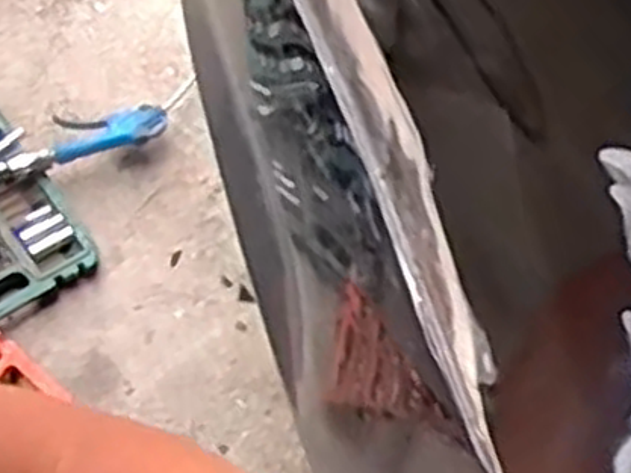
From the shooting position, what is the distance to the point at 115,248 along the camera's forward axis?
1126 millimetres

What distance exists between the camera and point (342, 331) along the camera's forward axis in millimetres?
616

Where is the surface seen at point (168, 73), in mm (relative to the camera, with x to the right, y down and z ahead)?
(-183, -204, 1258)

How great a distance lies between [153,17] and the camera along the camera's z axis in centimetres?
130.5

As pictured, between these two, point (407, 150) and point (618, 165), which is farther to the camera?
point (407, 150)

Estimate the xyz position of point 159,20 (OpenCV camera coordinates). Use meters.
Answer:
(-0.201, -0.279, 1.297)

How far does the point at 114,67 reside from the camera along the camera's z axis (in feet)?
4.111

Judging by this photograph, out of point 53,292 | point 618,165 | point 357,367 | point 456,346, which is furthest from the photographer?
point 53,292

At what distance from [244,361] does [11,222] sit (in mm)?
302

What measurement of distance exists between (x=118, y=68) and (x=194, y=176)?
7.51 inches

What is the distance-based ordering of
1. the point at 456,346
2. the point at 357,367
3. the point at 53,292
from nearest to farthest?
1. the point at 456,346
2. the point at 357,367
3. the point at 53,292

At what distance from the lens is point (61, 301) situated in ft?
3.538

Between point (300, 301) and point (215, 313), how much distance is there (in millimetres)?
468

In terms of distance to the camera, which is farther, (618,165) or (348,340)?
(348,340)

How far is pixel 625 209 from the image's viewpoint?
0.907 feet

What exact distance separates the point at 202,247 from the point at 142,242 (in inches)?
2.65

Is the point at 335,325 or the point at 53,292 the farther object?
the point at 53,292

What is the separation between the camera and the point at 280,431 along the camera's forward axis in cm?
102.8

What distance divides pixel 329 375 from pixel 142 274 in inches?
21.09

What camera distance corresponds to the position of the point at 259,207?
2.191ft

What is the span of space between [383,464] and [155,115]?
68.9cm

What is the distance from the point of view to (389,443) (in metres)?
0.575

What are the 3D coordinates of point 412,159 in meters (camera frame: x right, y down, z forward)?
(0.036, -0.029, 0.381)
